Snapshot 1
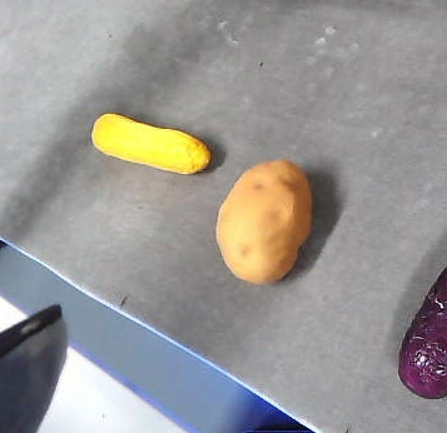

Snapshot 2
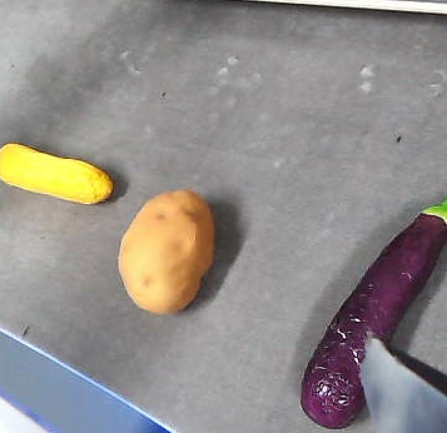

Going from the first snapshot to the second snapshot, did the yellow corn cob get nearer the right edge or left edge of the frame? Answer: left edge
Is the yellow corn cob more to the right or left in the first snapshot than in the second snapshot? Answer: right
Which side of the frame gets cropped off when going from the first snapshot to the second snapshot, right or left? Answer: left
